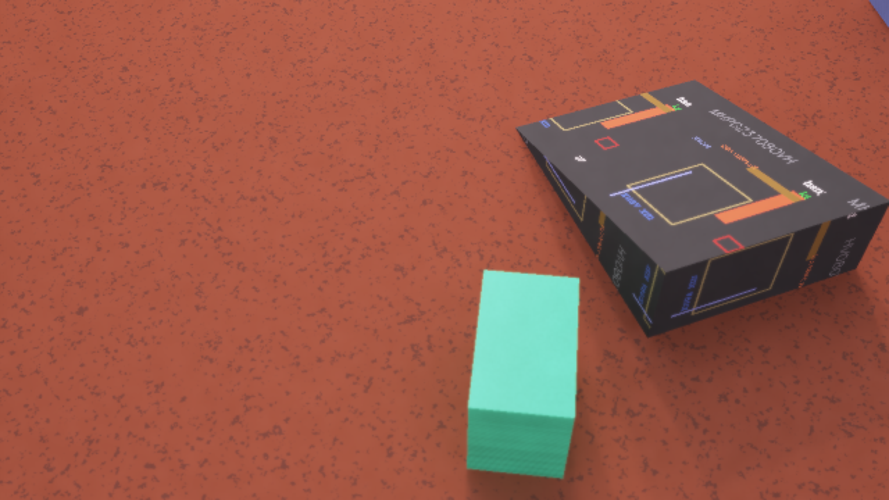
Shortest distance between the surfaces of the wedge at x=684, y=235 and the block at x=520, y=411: 2 cm
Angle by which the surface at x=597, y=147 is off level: 17 degrees
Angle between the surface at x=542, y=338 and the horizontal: 0 degrees
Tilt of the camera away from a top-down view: 40 degrees
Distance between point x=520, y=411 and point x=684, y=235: 8 cm
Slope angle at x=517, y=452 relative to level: 90 degrees
